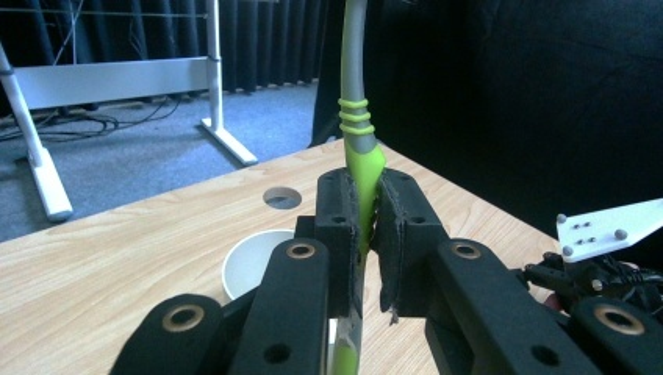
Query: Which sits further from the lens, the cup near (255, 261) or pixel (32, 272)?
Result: Pixel (32, 272).
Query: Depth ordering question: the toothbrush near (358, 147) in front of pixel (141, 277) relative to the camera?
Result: Yes.
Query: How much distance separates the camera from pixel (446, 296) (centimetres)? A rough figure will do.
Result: 7 cm.
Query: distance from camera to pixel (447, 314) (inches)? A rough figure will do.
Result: 3 in.
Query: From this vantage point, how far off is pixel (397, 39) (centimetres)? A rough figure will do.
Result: 137 cm.
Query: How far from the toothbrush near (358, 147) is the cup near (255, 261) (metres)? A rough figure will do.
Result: 0.17 m.
